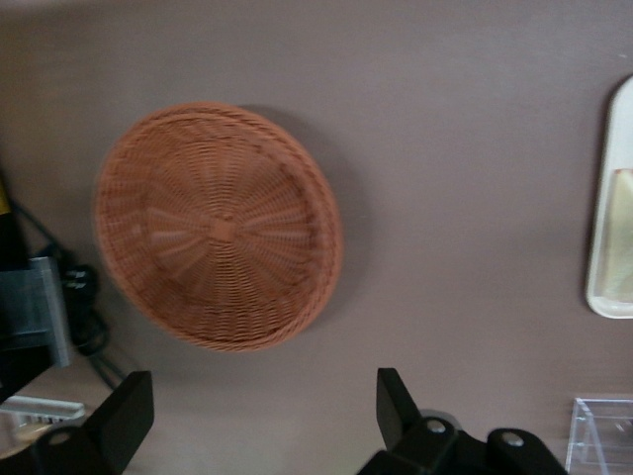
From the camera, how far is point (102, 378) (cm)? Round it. Approx. 60 cm
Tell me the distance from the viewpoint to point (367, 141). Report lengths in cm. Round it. Approx. 43 cm
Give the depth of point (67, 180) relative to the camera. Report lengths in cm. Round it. Approx. 50 cm
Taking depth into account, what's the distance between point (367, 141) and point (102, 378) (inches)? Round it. Approx. 21 in
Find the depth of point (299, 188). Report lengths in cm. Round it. Approx. 44 cm
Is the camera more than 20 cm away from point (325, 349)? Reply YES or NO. YES
